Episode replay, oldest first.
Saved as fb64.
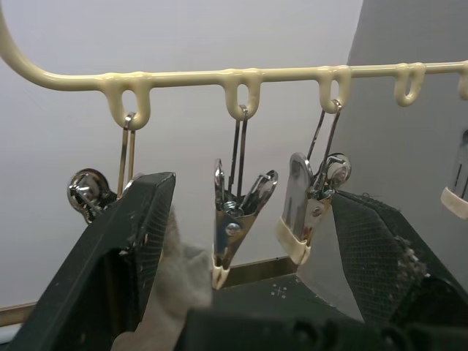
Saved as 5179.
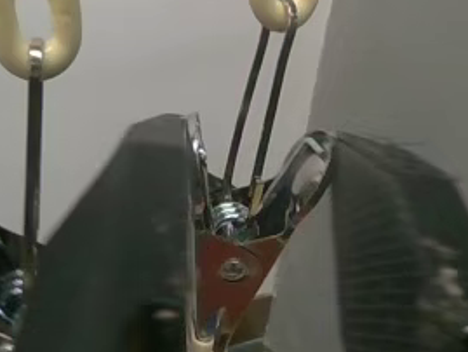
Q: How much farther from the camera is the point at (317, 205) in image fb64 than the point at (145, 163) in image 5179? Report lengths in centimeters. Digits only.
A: 9.1
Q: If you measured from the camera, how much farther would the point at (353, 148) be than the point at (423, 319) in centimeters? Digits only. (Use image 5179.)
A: 2.4
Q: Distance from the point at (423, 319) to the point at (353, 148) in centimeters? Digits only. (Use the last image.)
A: 3.0
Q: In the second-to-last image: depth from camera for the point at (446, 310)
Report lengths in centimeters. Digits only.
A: 6.1
